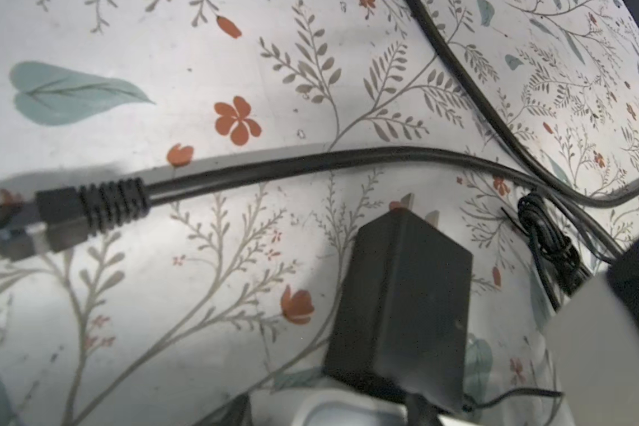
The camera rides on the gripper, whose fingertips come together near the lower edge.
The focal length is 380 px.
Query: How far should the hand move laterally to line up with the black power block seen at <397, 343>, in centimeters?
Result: Estimate: 1.9 centimeters to the right.
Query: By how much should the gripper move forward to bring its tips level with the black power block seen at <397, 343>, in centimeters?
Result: The black power block seen at <397, 343>: 1.3 centimeters.
